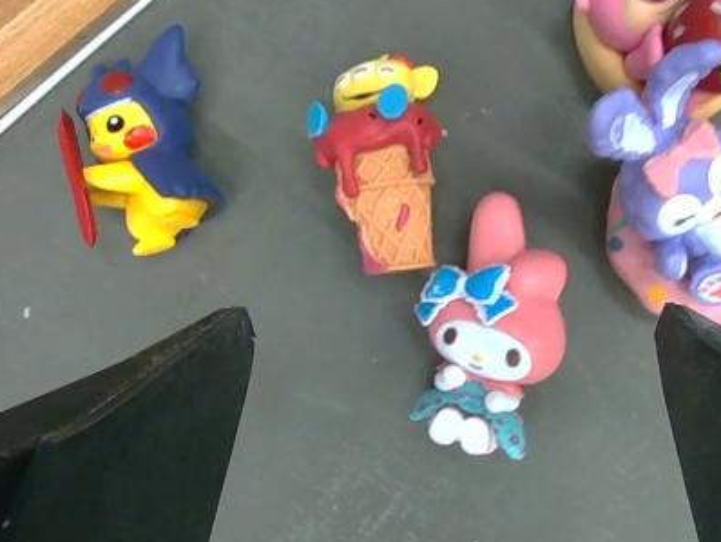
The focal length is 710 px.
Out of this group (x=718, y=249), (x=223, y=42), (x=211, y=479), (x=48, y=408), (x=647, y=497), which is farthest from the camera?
(x=223, y=42)

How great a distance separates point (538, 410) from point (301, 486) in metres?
0.088

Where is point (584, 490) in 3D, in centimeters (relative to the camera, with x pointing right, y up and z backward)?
(7.6, -7.4, -23.6)

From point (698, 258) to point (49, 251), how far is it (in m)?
0.229

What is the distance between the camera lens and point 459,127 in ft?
0.792

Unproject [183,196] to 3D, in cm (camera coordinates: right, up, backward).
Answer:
(-5.4, 2.3, -22.8)

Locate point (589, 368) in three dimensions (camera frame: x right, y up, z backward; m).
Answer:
(0.078, -0.033, -0.234)

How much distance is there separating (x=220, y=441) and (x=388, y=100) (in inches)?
4.45

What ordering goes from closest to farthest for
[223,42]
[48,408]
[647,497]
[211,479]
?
[48,408] < [211,479] < [647,497] < [223,42]

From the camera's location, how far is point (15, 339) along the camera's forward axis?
0.923ft

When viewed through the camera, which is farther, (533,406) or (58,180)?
(58,180)

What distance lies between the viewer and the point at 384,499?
25.2 centimetres

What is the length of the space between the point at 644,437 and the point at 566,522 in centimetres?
3.9

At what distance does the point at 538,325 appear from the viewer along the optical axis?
0.204 metres

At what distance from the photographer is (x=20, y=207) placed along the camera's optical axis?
0.279m

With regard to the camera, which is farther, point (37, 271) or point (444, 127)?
point (37, 271)

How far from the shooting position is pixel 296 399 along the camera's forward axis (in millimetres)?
258

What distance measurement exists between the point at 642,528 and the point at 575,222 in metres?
0.106

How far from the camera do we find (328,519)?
0.256m

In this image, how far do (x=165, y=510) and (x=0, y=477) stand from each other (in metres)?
0.043

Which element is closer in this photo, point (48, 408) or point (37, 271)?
point (48, 408)

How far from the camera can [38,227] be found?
278 millimetres

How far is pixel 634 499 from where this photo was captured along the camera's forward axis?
23.2 centimetres
